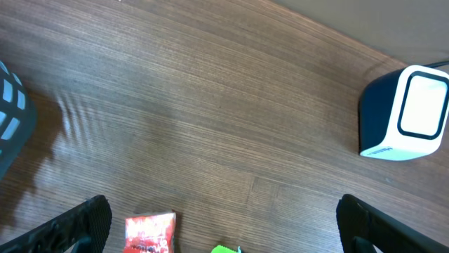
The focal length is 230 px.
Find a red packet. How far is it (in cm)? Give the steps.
Position in the image: (150, 229)
Opposite edges: (125, 232), (173, 232)
Apparent span = 173 − 125 = 48 px
Real span ≈ 4.8 cm
Distance from the camera = focal length × real span / apparent span = 230 × 4.8 / 48 = 23.0 cm
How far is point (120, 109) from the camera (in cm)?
28.7
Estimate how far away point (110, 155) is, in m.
0.272
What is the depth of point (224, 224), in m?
0.283
